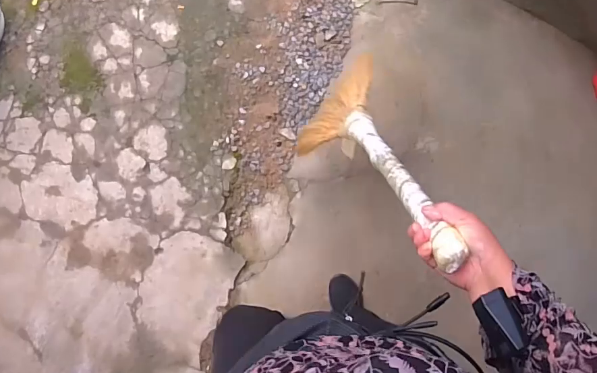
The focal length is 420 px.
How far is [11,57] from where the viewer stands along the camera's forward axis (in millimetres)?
1463

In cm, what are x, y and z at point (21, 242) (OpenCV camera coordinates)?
(-107.6, 23.0, 136.2)

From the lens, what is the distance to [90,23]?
4.850 ft

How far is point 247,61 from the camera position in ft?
4.803

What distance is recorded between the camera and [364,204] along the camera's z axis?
139.2 centimetres

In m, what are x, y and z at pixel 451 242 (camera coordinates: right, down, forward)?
(0.170, 0.061, 0.432)

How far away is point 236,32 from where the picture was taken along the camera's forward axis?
57.76 inches

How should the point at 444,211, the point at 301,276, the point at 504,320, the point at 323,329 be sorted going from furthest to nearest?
1. the point at 301,276
2. the point at 323,329
3. the point at 444,211
4. the point at 504,320

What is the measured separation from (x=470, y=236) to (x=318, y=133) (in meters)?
0.617

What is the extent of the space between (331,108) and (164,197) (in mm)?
706

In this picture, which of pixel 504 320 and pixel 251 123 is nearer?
pixel 504 320

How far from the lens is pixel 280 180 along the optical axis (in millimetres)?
1432

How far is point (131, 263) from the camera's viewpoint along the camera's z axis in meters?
1.369

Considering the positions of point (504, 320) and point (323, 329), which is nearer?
point (504, 320)

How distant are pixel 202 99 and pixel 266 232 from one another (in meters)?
0.530

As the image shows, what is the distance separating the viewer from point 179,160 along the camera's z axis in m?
1.423

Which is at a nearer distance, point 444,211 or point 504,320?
point 504,320

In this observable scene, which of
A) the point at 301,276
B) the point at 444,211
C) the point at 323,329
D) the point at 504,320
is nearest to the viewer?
the point at 504,320

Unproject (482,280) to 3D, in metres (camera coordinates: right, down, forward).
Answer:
(0.208, 0.102, 0.423)

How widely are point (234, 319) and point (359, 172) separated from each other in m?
0.727

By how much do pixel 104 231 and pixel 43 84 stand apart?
0.686 meters

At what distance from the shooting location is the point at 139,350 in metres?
1.349

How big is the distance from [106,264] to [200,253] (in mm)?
358
